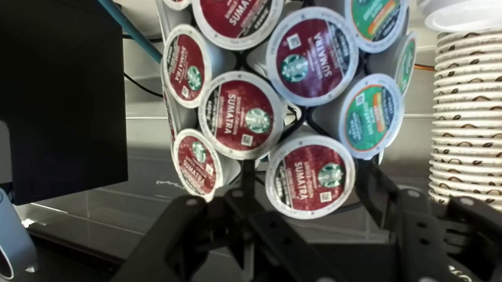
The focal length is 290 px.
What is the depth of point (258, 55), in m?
0.16
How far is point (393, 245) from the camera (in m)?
0.09
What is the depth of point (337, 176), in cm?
15.7
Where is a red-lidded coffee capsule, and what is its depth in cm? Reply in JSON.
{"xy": [311, 178], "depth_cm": 15.6}
